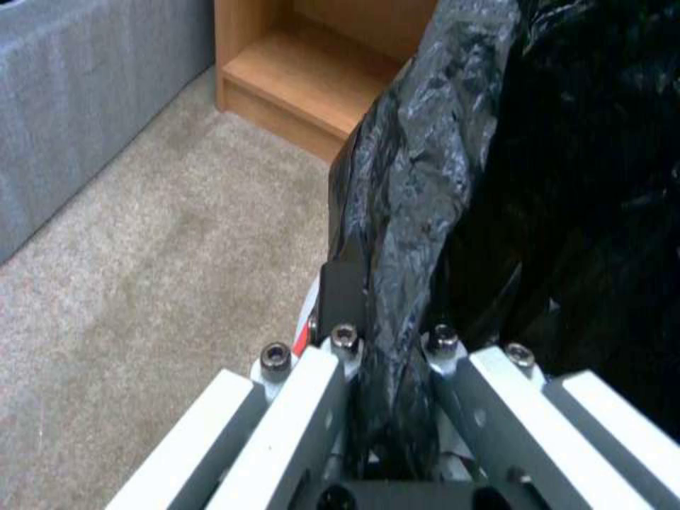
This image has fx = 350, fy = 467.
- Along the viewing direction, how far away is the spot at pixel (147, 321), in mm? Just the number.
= 411
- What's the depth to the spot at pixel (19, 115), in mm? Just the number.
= 369
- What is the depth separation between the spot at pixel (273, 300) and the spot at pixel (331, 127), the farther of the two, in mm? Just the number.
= 128
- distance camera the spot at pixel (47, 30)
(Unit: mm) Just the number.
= 377
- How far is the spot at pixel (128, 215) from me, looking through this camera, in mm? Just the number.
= 483
